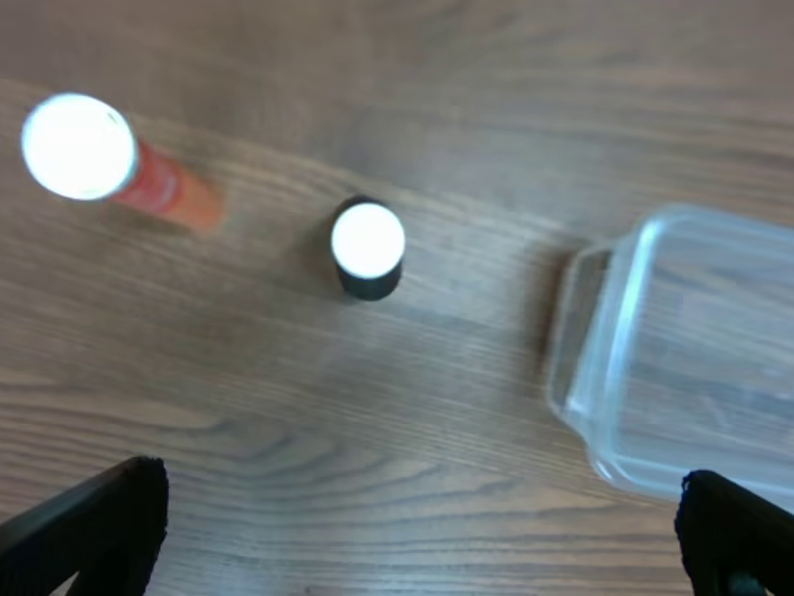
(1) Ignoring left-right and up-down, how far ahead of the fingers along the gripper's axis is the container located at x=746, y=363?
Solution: around 22.7 centimeters
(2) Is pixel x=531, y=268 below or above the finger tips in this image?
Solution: above
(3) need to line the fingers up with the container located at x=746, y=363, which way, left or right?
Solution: right
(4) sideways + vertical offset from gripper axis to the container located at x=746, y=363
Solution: right: 21.3 centimeters and down: 12.0 centimeters
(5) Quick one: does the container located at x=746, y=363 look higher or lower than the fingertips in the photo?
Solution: higher
